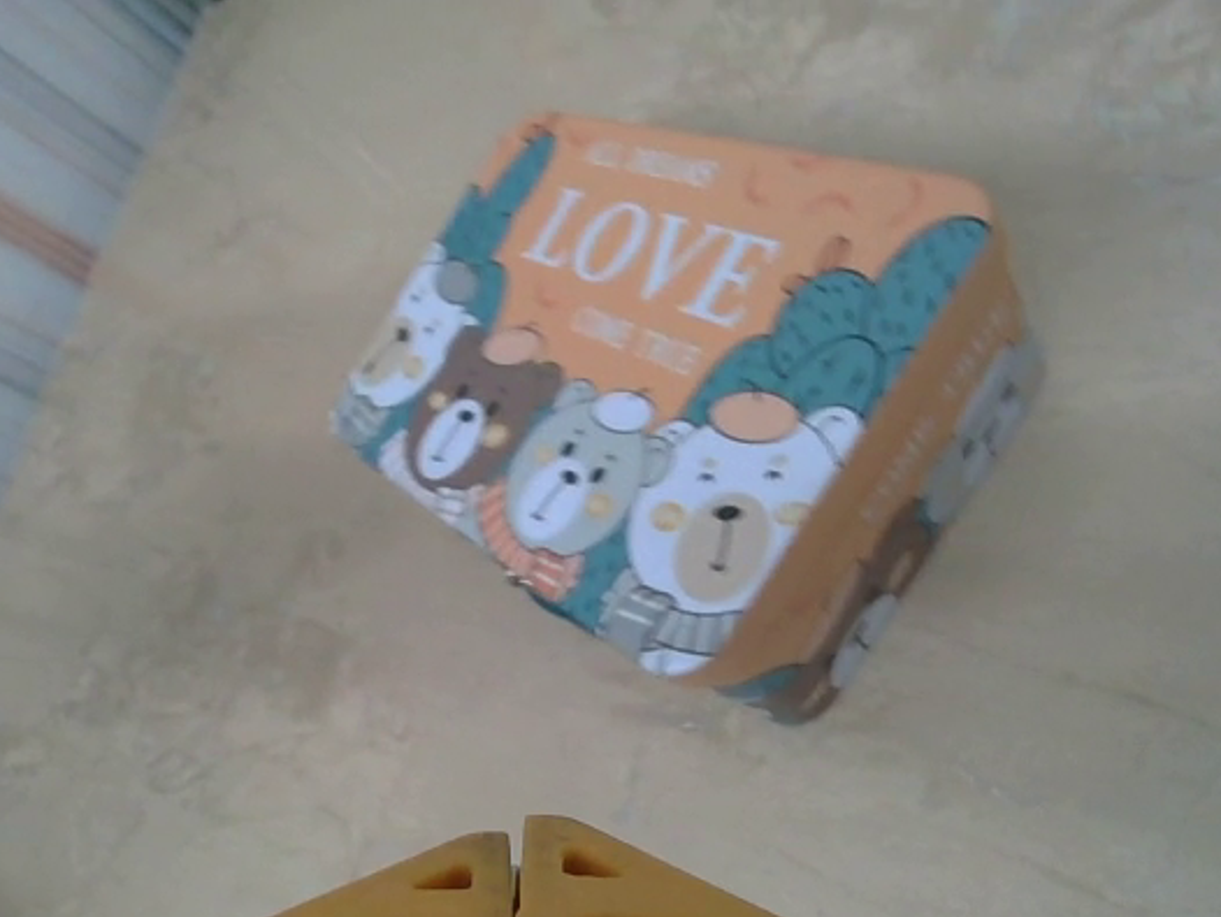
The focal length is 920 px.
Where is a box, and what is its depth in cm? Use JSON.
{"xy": [702, 381], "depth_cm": 22.2}
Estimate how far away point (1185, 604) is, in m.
0.21
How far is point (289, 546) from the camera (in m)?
0.43
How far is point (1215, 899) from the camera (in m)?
0.19
